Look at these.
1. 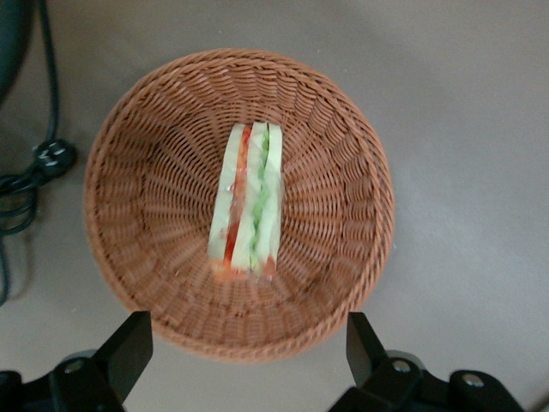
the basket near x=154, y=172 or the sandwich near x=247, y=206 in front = the sandwich
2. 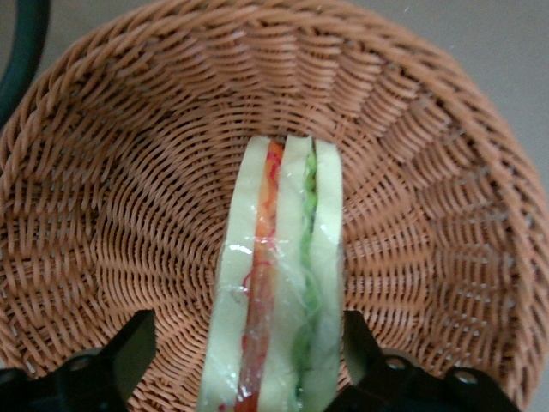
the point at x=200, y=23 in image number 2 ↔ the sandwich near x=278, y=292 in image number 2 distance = 12.2 centimetres
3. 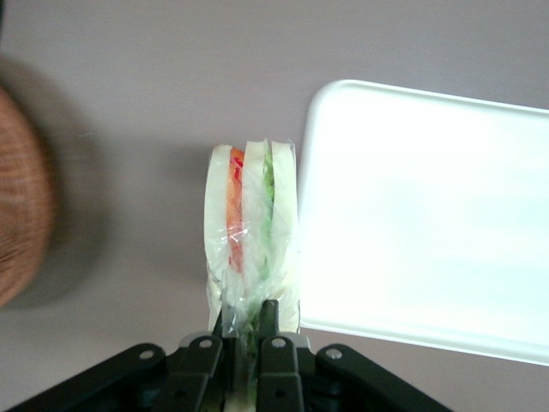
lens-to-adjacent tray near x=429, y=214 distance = 34.7 centimetres
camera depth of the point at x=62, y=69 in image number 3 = 33.4 centimetres
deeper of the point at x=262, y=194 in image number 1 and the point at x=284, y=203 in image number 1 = the point at x=284, y=203 in image number 1
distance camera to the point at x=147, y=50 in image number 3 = 32.5 centimetres
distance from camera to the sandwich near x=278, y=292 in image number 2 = 12.7 centimetres
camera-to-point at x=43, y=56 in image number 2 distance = 21.4 centimetres
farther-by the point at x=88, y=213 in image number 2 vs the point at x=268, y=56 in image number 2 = 5.1 centimetres
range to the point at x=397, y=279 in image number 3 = 36.6 centimetres
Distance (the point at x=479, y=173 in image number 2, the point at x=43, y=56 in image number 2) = 26.4 centimetres
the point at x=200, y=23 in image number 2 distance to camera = 14.7 centimetres
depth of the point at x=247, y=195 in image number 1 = 26.6 centimetres
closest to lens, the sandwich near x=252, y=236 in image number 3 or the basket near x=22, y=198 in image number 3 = the sandwich
